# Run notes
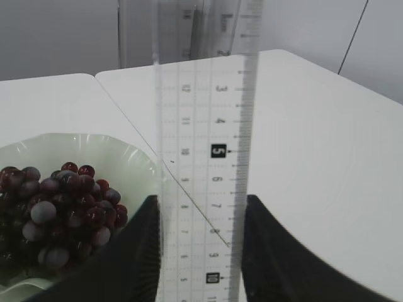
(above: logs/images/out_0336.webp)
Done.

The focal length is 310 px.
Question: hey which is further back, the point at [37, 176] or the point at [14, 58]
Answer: the point at [14, 58]

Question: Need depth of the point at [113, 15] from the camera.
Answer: roughly 111.3 cm

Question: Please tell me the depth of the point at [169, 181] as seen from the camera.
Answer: roughly 10.1 cm

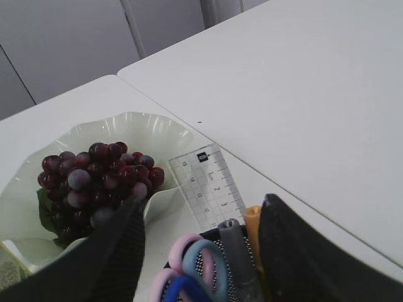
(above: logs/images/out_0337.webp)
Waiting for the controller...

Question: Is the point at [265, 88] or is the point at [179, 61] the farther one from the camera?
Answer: the point at [179, 61]

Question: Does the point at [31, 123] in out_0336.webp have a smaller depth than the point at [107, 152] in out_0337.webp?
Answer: no

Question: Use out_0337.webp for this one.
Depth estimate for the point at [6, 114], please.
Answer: roughly 115.1 cm

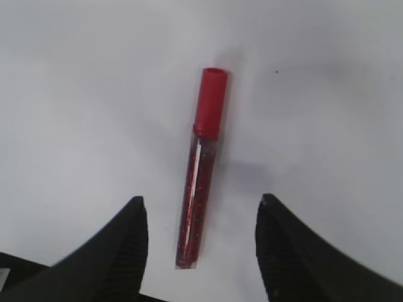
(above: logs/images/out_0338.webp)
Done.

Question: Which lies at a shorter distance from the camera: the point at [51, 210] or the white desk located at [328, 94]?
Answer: the white desk located at [328, 94]

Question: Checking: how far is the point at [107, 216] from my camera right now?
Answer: roughly 20.5 cm

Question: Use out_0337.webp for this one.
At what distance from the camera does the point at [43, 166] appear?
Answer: roughly 32.4 cm

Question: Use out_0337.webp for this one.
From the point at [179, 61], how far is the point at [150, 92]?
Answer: roughly 13.8 cm

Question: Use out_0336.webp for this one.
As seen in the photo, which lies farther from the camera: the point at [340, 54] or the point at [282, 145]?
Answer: the point at [340, 54]

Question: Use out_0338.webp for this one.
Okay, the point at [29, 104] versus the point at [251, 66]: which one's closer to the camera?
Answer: the point at [251, 66]

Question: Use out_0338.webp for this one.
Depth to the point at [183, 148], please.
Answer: roughly 17.4 cm

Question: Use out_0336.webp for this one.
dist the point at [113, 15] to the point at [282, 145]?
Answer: roughly 86.4 cm

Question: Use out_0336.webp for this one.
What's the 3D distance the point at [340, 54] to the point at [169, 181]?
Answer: roughly 91.8 cm

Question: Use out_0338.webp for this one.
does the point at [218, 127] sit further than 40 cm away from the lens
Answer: no

